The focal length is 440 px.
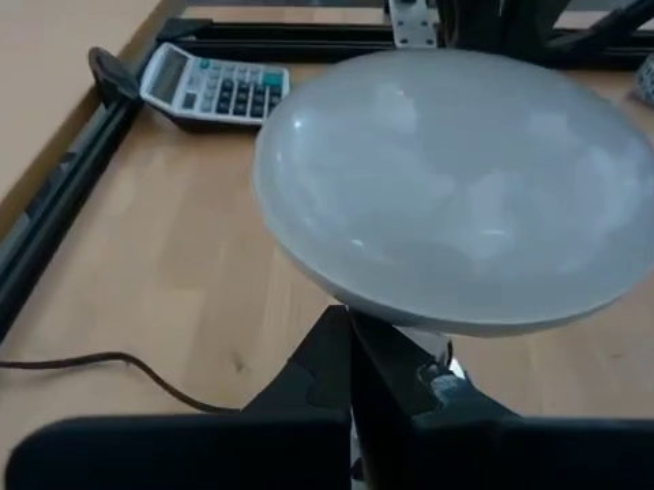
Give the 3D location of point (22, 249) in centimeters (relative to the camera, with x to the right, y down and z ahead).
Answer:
(-21.8, 0.3, 30.4)

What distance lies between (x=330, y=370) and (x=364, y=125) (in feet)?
0.21

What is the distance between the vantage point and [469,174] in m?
0.10

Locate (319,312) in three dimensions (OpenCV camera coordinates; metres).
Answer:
(-0.005, 0.046, 0.299)

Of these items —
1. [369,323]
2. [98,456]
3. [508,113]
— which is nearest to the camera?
[98,456]

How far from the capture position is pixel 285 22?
2.040 ft

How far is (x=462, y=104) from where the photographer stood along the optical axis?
117 millimetres

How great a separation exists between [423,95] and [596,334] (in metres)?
0.25

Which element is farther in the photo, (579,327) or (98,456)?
(579,327)

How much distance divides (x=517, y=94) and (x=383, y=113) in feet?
0.12

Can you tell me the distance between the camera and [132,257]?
0.33m

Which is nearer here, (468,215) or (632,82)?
(468,215)

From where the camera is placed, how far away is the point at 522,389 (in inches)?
10.49

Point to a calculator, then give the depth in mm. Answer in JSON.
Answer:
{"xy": [210, 89], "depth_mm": 447}

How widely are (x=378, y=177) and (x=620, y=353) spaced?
0.27m

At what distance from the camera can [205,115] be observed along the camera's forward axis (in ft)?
1.37

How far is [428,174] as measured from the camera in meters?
0.10

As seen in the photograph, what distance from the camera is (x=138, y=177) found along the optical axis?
38.7 cm
